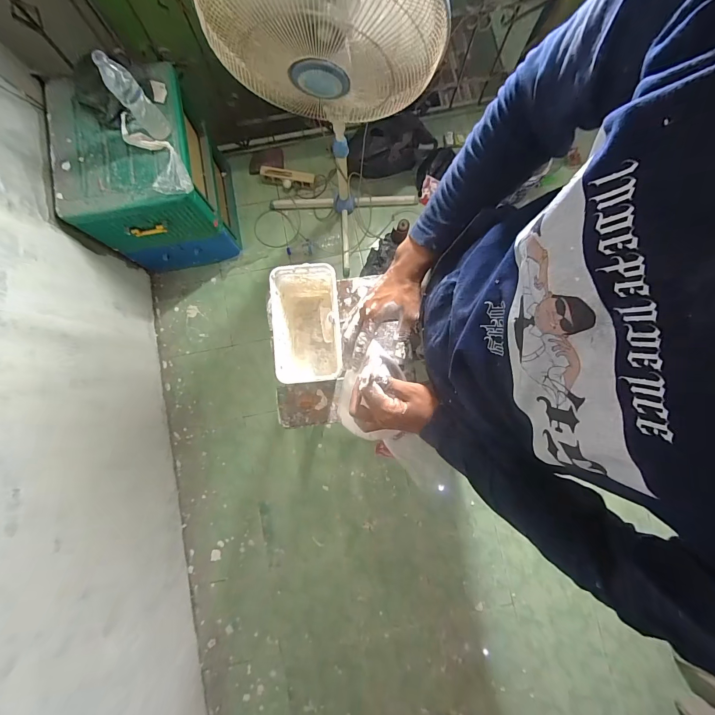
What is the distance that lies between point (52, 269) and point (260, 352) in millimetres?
679

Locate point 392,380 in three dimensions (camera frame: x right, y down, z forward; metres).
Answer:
(0.046, 0.030, 0.443)

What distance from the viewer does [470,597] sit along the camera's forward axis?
1.306 m

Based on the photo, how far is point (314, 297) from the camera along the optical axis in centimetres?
71.0

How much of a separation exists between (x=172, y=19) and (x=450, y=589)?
6.749ft

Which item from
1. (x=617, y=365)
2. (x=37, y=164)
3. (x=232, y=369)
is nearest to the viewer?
(x=617, y=365)

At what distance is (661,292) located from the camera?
0.181 metres

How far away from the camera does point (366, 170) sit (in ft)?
4.502

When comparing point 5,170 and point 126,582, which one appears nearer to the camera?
point 5,170

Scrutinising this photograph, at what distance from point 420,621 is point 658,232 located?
1.562m

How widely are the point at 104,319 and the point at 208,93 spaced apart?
840 mm

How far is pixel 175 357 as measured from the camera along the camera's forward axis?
1.396 meters

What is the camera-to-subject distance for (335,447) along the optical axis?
4.562 feet

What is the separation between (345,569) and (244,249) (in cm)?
136.6

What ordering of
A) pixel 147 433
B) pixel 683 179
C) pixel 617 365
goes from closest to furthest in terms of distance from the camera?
pixel 683 179 → pixel 617 365 → pixel 147 433

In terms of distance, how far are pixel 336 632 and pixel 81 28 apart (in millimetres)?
2086

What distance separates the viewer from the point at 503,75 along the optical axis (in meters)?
1.473

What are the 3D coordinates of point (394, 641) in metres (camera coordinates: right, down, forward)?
(0.141, 1.081, 1.290)

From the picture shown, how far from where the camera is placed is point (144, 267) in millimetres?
1344

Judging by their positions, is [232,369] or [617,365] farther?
[232,369]

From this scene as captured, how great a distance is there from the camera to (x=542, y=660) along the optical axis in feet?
4.262

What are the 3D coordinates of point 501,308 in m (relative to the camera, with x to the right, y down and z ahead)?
(0.141, -0.048, 0.331)

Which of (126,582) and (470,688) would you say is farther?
(470,688)
